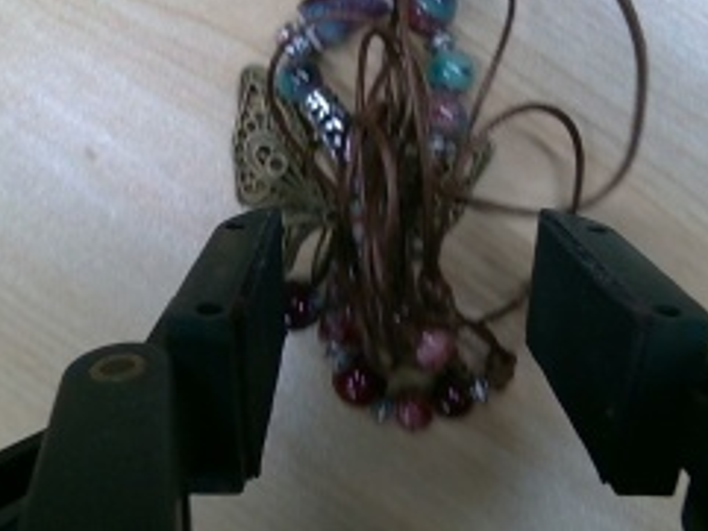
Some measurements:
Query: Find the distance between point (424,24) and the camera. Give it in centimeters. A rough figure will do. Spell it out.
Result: ten centimetres
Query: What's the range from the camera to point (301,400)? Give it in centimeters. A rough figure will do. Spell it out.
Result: thirteen centimetres
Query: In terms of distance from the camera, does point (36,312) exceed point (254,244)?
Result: yes
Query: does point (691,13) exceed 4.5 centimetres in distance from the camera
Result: yes
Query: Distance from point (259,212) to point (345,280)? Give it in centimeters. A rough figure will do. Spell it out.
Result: two centimetres
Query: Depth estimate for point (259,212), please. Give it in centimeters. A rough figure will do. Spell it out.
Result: ten centimetres
